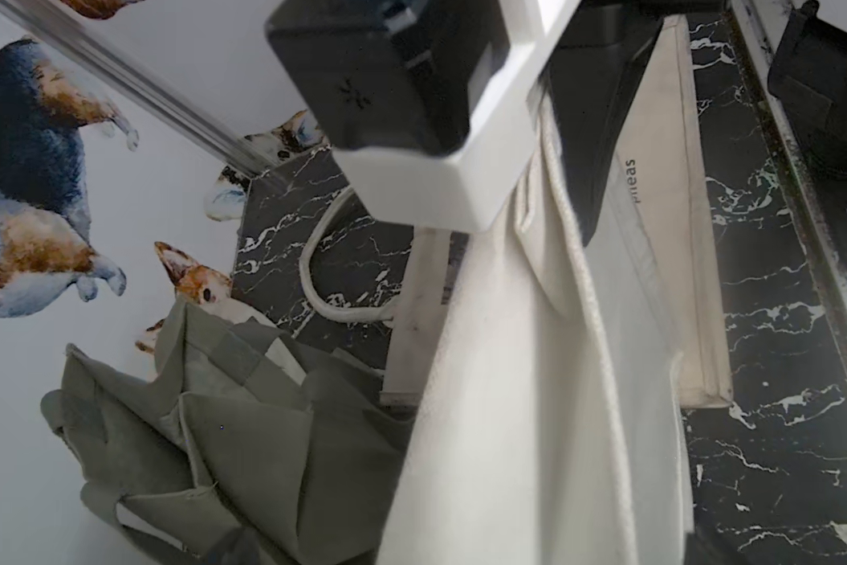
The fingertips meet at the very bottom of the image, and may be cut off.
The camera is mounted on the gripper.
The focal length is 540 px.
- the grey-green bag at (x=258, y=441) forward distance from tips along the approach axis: 19.5 centimeters
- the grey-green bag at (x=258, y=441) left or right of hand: left
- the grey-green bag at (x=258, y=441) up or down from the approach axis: down
